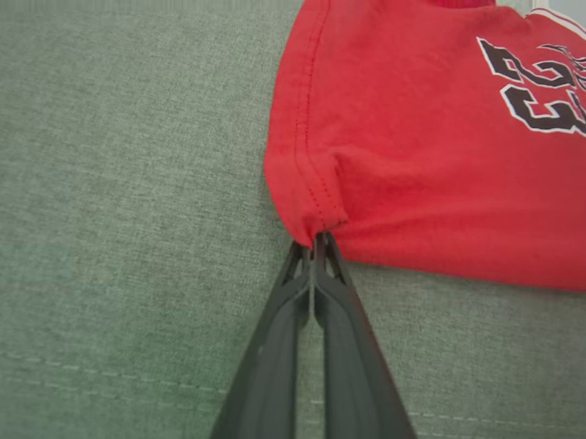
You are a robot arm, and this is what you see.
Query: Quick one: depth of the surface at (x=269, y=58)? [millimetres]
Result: Roughly 159 millimetres.
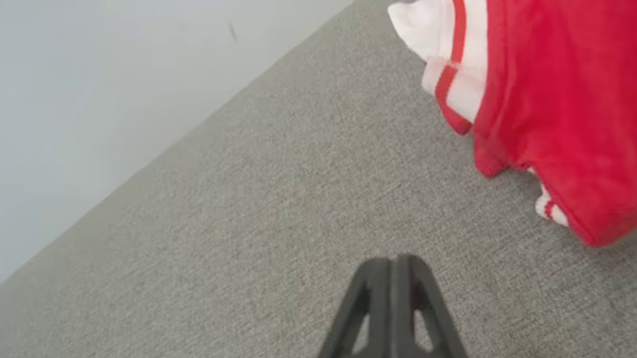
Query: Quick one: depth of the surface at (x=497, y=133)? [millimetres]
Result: Roughly 150 millimetres.
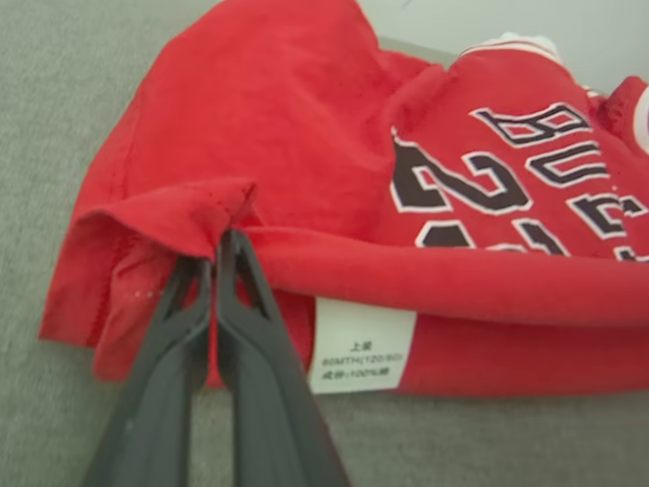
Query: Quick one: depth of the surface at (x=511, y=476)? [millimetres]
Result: Roughly 162 millimetres.
